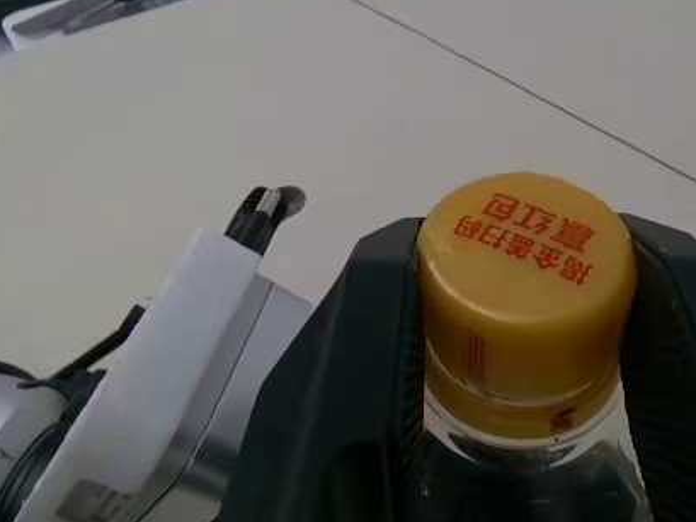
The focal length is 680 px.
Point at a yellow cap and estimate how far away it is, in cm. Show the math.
Location: (528, 259)
Edge pixels: (521, 174), (539, 437)
Size in pixels = √((539 − 521)² + (437 − 174)²) = 264 px
Actual size ≈ 3.4 cm
Distance from the camera = focal length × actual size / size in pixels = 680 × 3.4 / 264 = 8.8 cm
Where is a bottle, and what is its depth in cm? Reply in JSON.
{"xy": [528, 495], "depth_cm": 9.5}
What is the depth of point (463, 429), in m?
0.089
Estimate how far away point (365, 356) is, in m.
0.065
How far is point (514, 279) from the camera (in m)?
0.079
